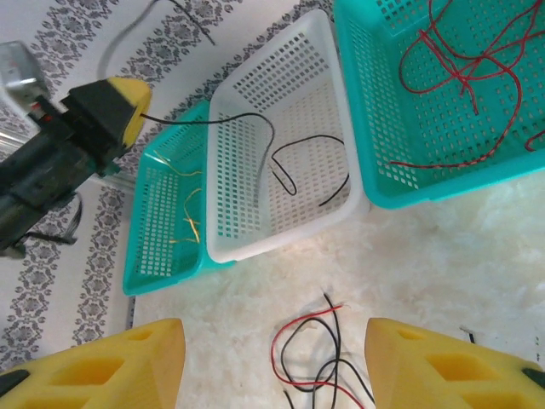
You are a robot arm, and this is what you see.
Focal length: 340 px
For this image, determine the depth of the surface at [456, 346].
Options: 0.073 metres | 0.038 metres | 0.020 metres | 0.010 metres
0.073 metres
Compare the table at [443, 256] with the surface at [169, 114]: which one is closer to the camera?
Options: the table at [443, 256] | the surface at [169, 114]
the table at [443, 256]
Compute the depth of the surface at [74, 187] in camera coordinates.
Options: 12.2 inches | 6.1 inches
12.2 inches
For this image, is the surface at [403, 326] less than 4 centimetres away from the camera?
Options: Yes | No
No
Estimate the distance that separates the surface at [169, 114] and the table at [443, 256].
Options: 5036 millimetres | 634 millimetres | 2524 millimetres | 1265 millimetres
634 millimetres
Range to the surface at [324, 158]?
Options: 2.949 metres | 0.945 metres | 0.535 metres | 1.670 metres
0.535 metres
